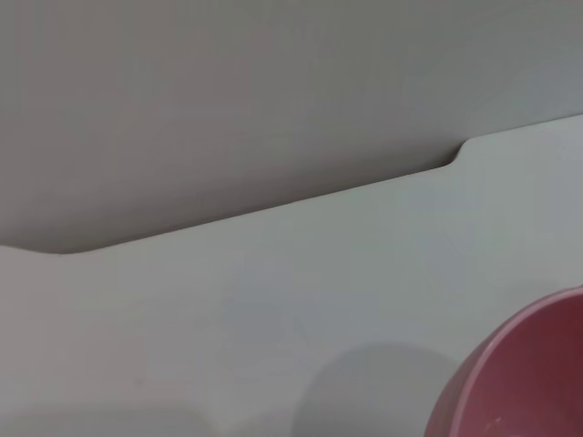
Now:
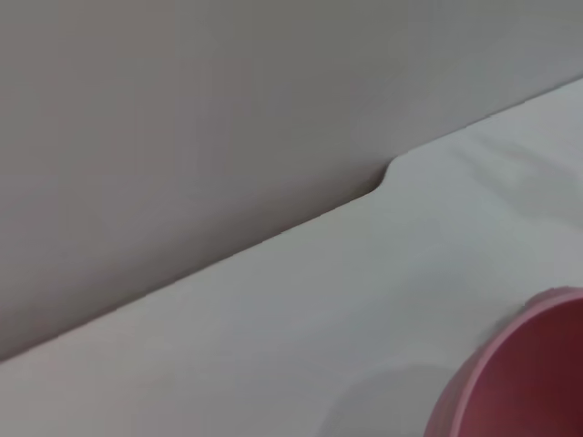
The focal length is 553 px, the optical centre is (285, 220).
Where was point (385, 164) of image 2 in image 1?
[458, 144]
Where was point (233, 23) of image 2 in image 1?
out of view
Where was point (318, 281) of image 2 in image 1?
[393, 234]
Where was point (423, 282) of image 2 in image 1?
[487, 253]
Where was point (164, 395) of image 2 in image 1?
[255, 300]
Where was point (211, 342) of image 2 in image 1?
[297, 266]
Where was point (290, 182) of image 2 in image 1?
[377, 141]
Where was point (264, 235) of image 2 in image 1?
[341, 186]
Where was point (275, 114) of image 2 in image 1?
[387, 72]
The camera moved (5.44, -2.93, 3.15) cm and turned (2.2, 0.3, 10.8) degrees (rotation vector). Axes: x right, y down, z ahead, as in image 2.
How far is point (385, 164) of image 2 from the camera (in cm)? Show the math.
Same point in image 1: (458, 144)
Lens distortion: small
Without the rotation = (458, 144) rotated by (-2.2, -0.3, -10.8) degrees = (439, 135)
Disparity in x = 439 - 385 = 54 px
Pixels from centre = 439 - 285 = 154 px
Depth = (focal length * move right - pixels from centre * move ahead) / disparity = (553 * 5.44 - 154 * 3.15) / 54 = (3008.32 - 485.1) / 54 = 2523.22 / 54 = 46.7 cm
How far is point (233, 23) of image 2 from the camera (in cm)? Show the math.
Same point in image 1: out of view, so can't triangulate
Depth by eye ≈ 28.9 cm
